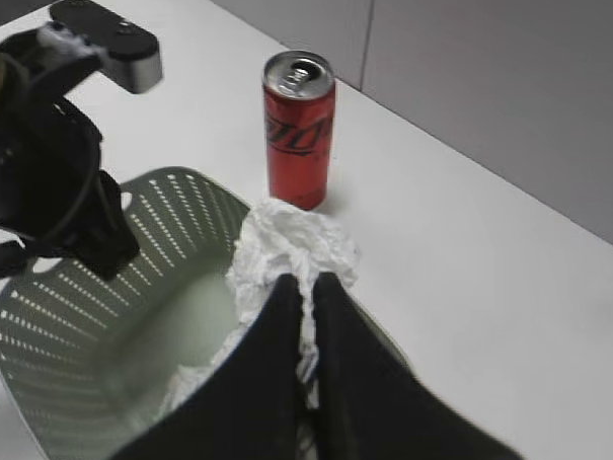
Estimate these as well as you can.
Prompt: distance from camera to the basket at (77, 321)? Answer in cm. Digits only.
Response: 37.1

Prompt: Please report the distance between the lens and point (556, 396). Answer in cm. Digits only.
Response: 35.8

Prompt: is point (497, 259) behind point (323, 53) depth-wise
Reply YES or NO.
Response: NO.

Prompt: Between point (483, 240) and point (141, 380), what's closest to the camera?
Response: point (141, 380)

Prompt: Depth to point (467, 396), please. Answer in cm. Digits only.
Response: 35.9

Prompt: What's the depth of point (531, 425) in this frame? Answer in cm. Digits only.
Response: 34.8

